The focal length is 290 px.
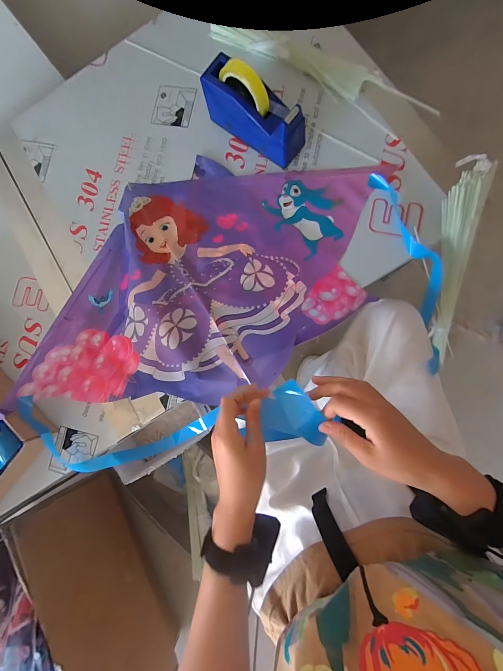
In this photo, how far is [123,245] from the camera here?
605 millimetres

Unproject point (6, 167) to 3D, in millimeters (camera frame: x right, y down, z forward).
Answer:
(-578, -395, 681)

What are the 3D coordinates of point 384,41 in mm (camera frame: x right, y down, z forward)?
(609, -1342, 1322)

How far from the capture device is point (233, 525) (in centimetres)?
30.9

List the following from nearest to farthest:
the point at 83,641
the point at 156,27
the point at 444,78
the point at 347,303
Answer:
the point at 347,303
the point at 156,27
the point at 83,641
the point at 444,78

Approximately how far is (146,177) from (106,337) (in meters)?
0.359

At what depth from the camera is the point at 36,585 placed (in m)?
0.738

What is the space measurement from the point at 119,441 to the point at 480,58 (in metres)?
1.893

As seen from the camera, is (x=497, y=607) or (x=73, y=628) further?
(x=73, y=628)

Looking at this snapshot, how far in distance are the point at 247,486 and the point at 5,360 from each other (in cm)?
63.8

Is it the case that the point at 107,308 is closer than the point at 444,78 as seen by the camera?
Yes

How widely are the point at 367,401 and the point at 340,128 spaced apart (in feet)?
1.861

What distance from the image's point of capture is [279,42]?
0.598 metres

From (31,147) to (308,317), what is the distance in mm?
747

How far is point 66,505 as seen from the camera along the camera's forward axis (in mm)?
824

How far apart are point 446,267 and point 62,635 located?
129.4 centimetres

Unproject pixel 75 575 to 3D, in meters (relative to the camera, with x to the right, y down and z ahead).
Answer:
(-0.489, 0.664, 0.802)

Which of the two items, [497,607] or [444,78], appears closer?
[497,607]

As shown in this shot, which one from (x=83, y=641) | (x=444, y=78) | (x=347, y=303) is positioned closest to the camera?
(x=347, y=303)

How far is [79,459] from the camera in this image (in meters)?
0.595

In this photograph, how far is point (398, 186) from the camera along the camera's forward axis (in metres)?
0.565

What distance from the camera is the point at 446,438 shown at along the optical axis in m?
0.480

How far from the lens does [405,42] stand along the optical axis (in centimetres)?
128.8
